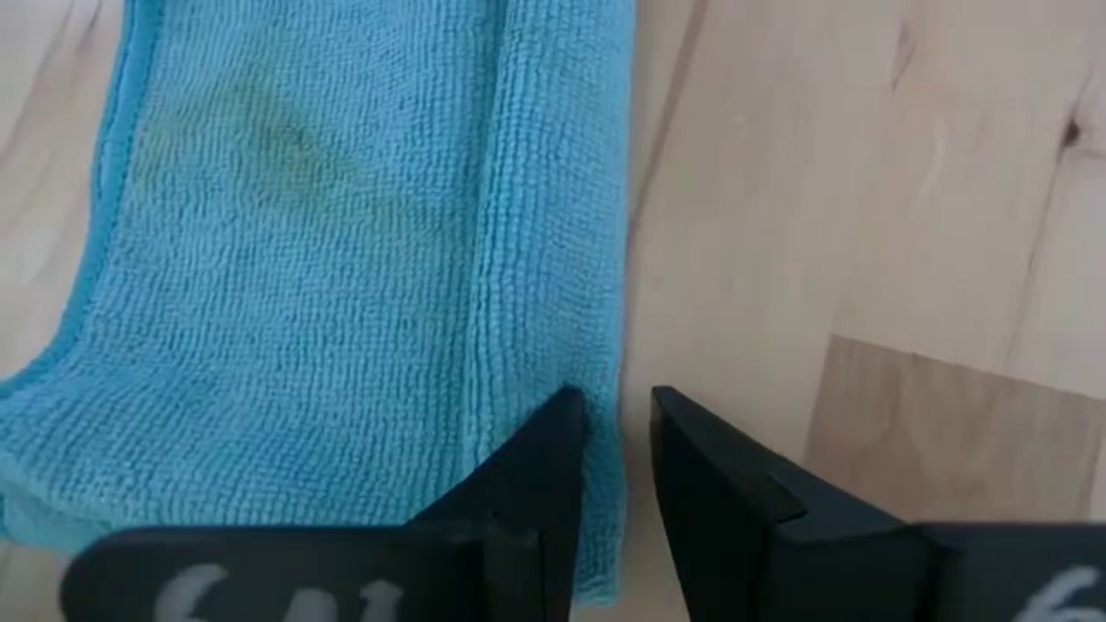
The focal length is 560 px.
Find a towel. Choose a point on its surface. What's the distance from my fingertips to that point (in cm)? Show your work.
Where the fingertips would meet: pixel (609, 415), depth ≈ 11.0 cm
Towel: pixel (348, 296), depth ≈ 11.6 cm
Ahead = object depth - fingertip depth = 11.6 - 11.0 = 0.6 cm
Right of the fingertips ≈ -5.4 cm
Down from the fingertips ≈ -2.4 cm
Distance = √(ahead² + right² + down²) = √(0.6² + (-5.4)² + (-2.4)²) = 5.9 cm
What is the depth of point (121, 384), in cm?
11.6
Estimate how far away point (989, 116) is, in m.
0.098
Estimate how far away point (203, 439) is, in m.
0.111
